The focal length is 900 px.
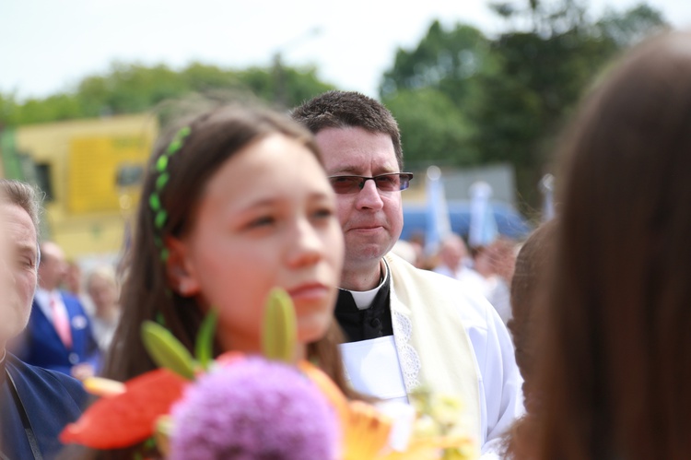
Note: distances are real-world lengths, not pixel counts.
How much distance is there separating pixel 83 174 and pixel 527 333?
28764mm

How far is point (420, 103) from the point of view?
70.0 metres

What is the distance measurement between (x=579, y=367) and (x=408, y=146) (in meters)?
63.8

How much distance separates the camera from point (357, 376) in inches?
116

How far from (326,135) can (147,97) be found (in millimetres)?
69206

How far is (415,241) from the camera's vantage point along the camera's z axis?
1377 cm

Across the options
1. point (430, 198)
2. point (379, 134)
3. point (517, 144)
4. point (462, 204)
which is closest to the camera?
point (379, 134)

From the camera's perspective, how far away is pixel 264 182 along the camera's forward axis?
1.41 meters

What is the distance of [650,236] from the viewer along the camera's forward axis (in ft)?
4.13

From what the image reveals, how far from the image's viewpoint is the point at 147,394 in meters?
1.31

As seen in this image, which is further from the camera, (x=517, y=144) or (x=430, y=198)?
(x=517, y=144)

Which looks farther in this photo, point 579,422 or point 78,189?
point 78,189

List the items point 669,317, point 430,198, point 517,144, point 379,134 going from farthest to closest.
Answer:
point 517,144, point 430,198, point 379,134, point 669,317

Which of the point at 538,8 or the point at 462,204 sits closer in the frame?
the point at 462,204

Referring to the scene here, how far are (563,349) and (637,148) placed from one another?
0.32 meters

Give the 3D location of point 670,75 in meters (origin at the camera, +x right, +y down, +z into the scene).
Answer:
(0.46, -0.22, 1.28)

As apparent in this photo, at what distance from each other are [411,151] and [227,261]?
6368 cm

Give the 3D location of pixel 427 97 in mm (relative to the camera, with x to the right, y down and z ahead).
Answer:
(6697, -10775, 72812)

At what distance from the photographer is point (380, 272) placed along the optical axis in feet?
10.8

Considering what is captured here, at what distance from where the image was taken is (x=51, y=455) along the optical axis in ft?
8.30

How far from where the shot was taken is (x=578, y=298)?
52.4 inches

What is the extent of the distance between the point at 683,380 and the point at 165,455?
0.76 m

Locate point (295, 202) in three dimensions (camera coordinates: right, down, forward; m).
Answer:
(-0.08, -0.04, 1.40)
